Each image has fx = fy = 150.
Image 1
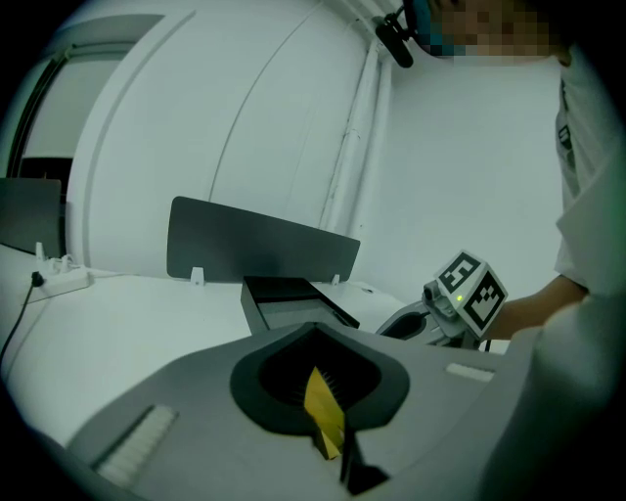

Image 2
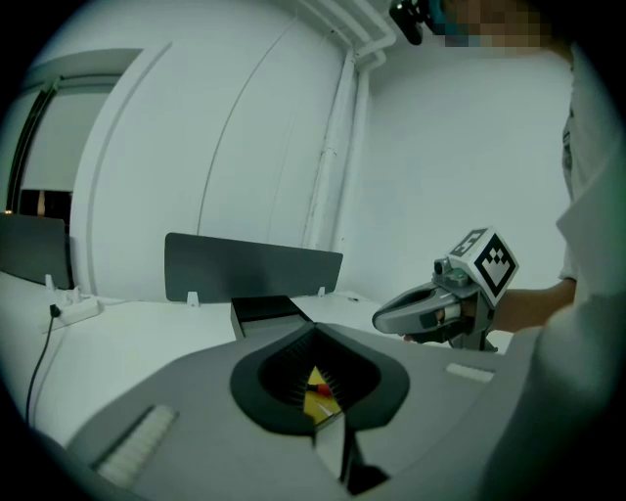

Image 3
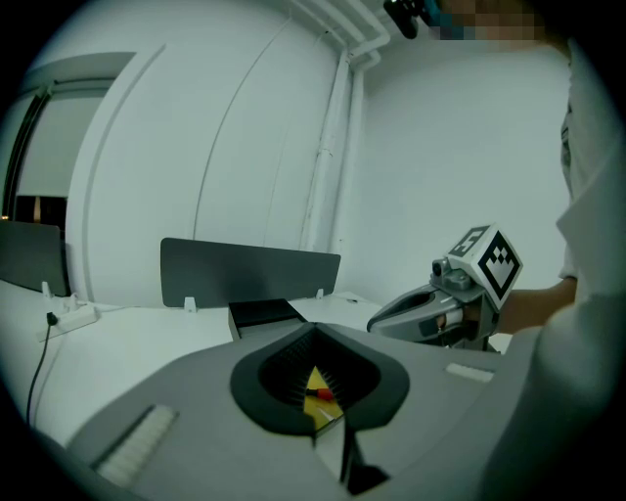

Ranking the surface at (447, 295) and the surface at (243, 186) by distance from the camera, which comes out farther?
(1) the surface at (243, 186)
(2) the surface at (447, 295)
(1)
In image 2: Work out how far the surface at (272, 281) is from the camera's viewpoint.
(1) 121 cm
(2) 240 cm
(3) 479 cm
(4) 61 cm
(4)
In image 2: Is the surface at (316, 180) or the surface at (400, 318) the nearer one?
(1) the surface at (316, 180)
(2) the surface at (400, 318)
(2)
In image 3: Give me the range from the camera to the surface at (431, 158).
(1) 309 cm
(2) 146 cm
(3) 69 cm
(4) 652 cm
(3)
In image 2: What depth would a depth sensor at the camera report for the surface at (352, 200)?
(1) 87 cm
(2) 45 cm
(1)
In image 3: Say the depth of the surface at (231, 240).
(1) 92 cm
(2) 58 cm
(2)
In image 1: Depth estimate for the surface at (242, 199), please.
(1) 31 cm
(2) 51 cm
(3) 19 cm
(2)
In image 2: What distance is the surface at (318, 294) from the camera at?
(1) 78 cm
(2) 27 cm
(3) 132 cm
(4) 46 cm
(1)
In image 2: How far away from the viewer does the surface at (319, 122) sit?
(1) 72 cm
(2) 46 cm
(1)
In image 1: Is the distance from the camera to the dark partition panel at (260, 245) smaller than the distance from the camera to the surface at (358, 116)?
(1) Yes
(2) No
(1)
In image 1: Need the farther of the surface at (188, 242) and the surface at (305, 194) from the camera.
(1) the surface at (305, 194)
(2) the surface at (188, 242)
(1)
